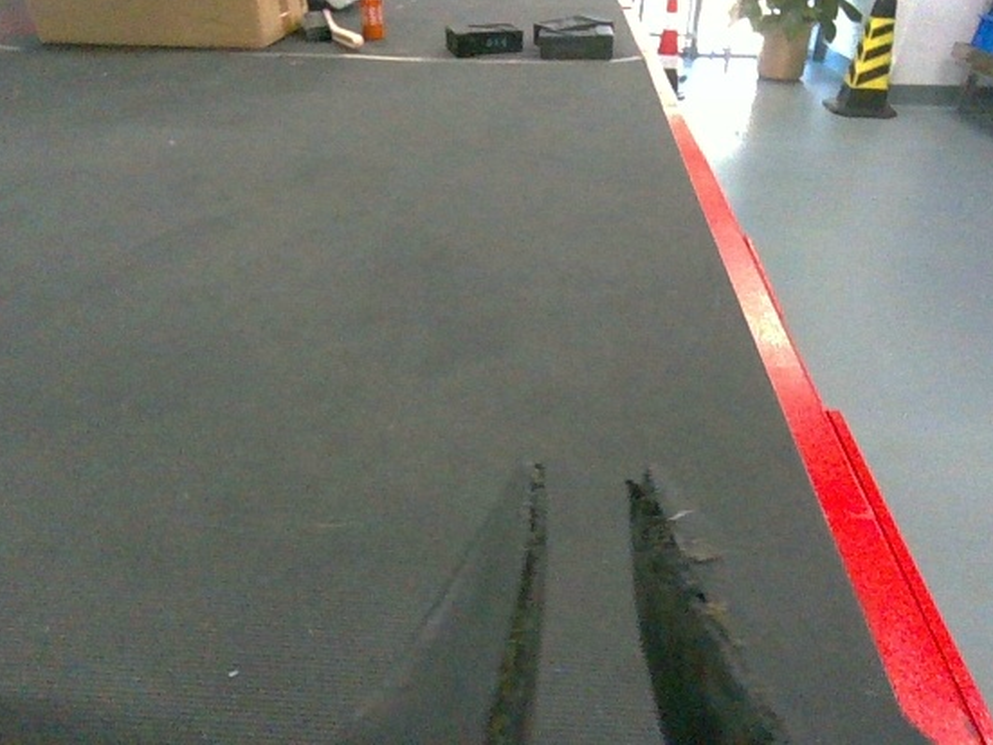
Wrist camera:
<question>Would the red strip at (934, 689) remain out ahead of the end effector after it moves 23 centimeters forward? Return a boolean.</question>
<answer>False</answer>
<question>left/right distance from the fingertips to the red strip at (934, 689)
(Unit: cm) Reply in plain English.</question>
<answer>17.0 centimeters to the right, approximately.</answer>
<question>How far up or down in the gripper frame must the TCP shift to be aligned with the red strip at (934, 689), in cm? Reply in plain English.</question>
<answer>Approximately 22.1 centimeters down.</answer>
